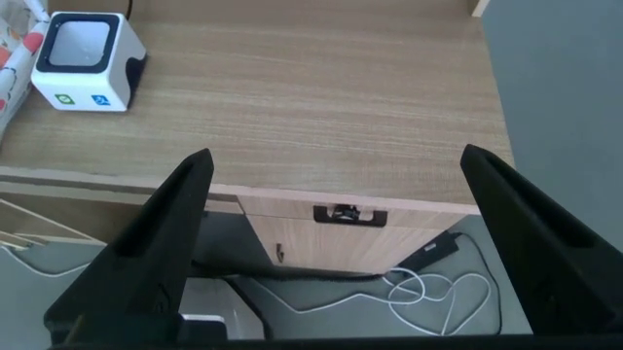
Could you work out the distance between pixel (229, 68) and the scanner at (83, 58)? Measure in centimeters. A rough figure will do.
I get 18cm.
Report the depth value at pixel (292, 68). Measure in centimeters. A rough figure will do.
Its depth is about 46cm.
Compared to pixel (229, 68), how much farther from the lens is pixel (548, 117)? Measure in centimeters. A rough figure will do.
The gap is 85cm.
